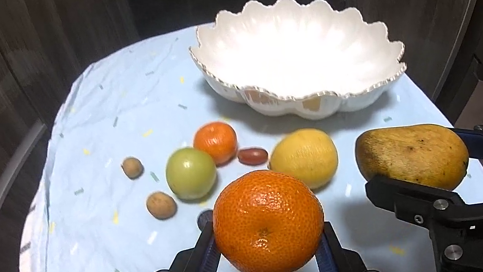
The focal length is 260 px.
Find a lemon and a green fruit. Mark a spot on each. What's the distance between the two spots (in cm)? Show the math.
Lemon: pixel (307, 155), depth ≈ 21.8 cm
Green fruit: pixel (191, 169), depth ≈ 22.1 cm
Offset across the image ≈ 10.1 cm
Depth offset = 22.1 − 21.8 = 0.3 cm
Straight-line distance = √(offset across the image² + depth offset²) = √(10.1² + 0.3²) = 10.1 cm
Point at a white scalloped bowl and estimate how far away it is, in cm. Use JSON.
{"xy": [313, 62], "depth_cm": 37.4}
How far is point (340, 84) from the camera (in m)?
0.337
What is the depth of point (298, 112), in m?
0.264
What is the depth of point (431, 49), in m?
0.545
